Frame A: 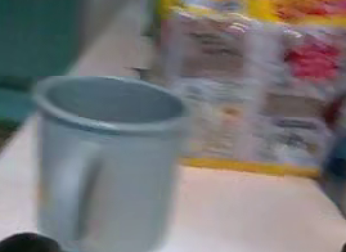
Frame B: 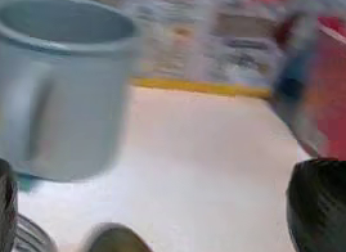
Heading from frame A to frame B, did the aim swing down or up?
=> down
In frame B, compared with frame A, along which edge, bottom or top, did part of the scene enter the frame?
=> bottom
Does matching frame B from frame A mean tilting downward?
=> yes
